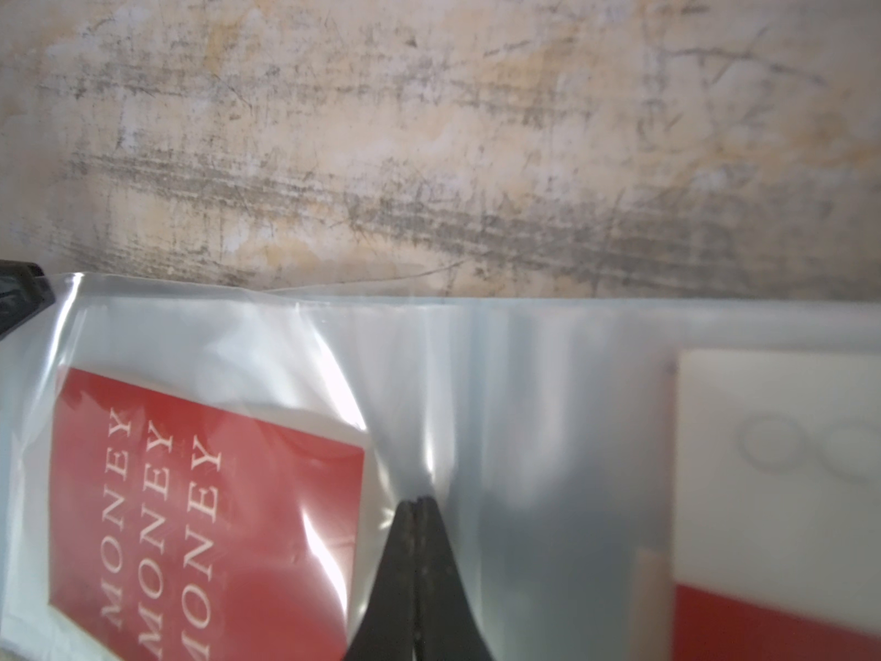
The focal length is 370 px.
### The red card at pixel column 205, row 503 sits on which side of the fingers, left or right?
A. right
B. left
B.

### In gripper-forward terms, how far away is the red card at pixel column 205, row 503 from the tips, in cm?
1.1 cm.

